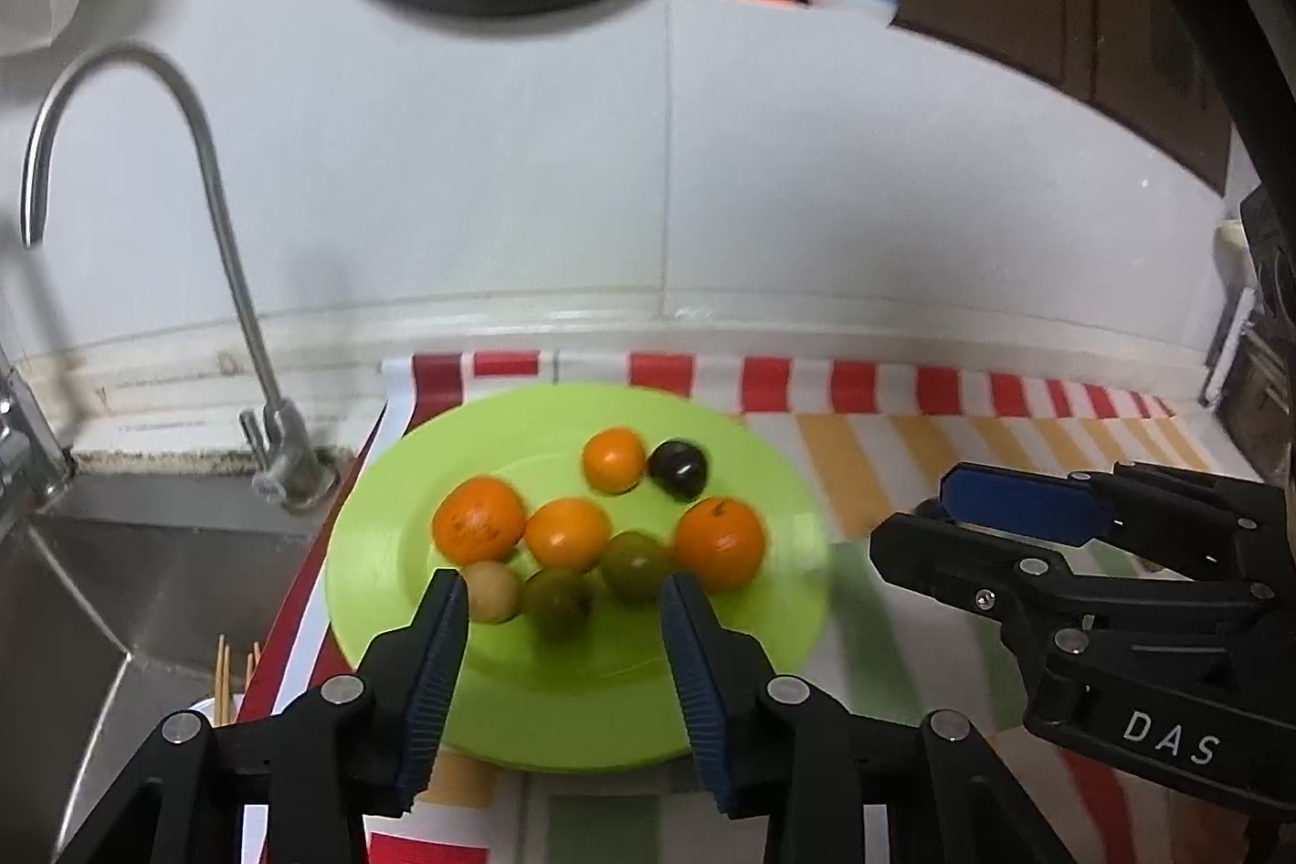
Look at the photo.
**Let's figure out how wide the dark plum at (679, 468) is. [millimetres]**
31 mm

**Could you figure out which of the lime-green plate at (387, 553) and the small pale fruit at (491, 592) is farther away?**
the lime-green plate

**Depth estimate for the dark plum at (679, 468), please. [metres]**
0.258 m

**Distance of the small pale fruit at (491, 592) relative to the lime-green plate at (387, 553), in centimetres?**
6.1 cm

